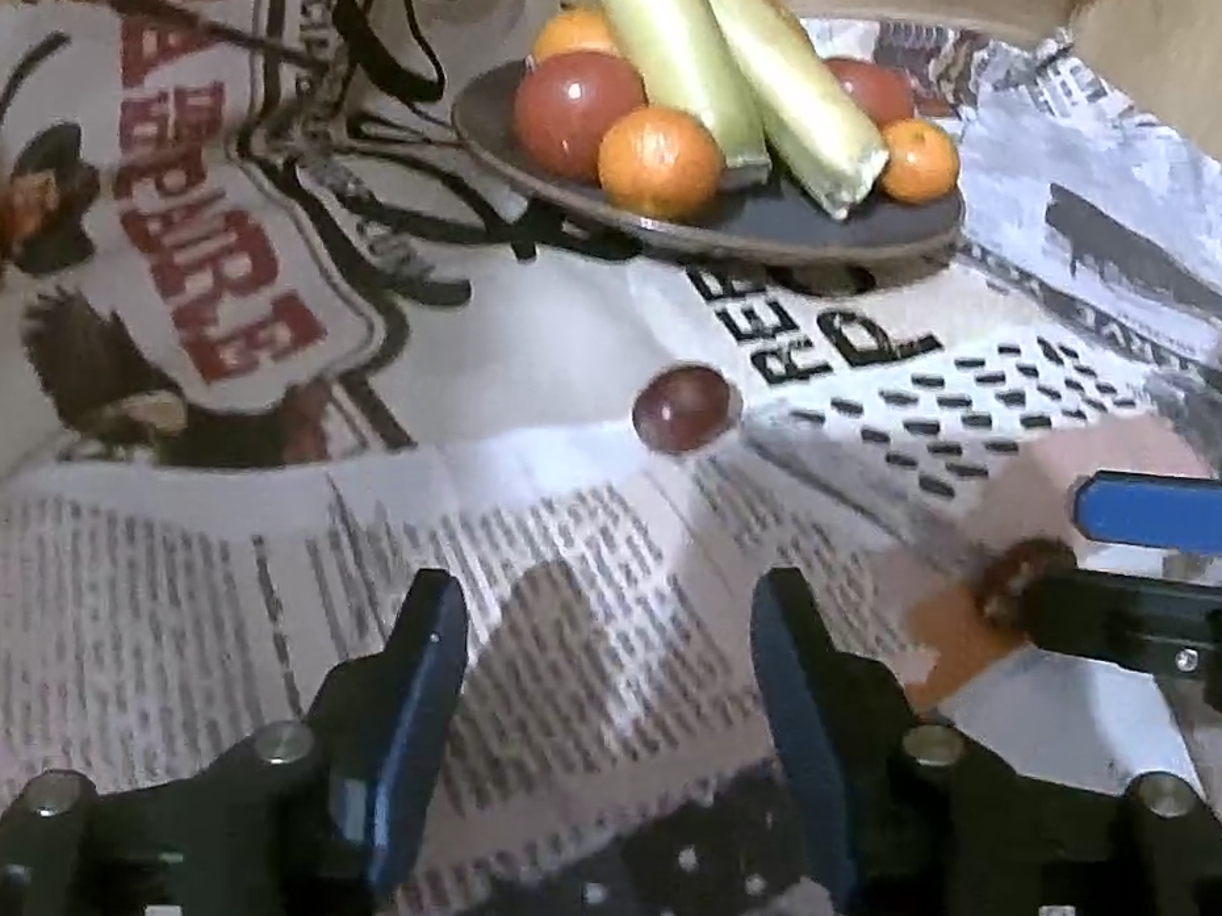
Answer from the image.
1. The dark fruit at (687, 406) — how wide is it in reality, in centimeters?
2.5
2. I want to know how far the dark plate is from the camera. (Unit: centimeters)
27.7
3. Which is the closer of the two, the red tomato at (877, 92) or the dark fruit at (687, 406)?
dark fruit
